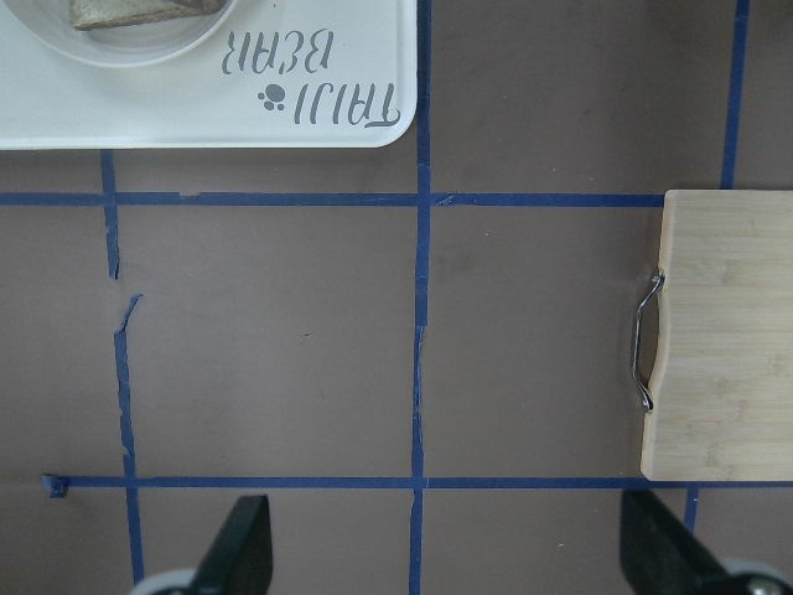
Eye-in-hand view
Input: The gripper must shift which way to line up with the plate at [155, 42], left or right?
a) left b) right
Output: a
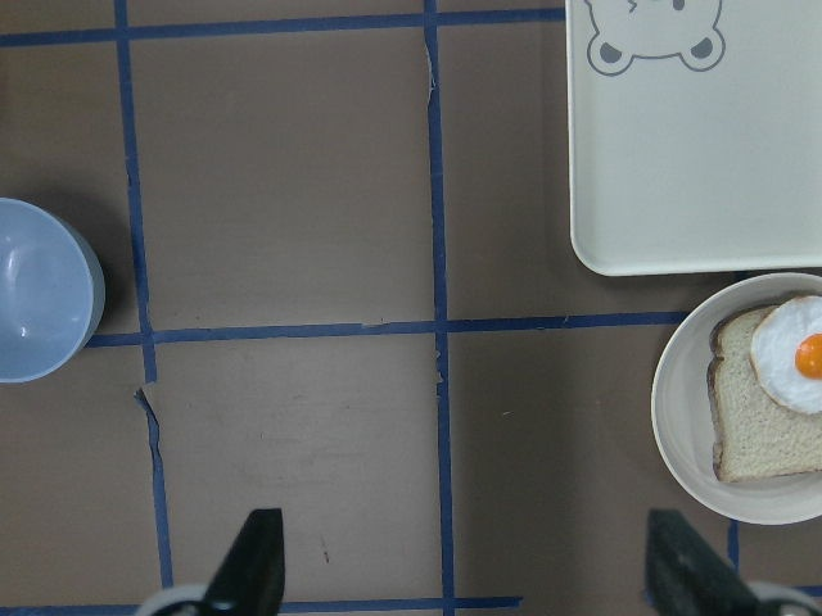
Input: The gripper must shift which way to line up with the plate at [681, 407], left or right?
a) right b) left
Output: a
